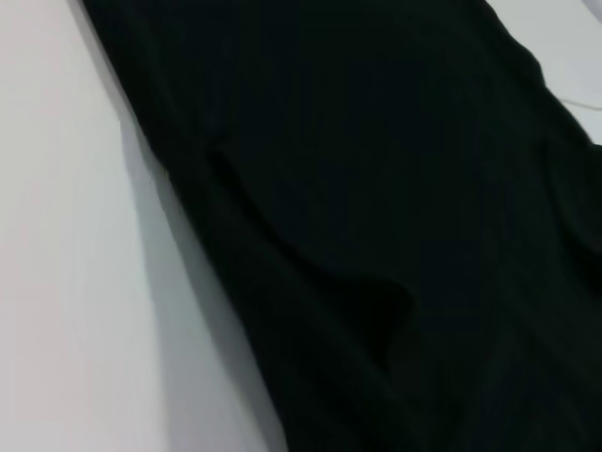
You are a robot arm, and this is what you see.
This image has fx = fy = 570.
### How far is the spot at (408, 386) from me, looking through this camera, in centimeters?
27.0 cm.

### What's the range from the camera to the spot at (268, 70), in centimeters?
36.4 cm.

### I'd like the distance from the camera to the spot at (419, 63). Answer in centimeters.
46.9 cm.

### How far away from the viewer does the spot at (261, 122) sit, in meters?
0.332 m.

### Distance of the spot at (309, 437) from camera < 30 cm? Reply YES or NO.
YES.

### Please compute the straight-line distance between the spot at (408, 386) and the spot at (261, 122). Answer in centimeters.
16.6 cm.

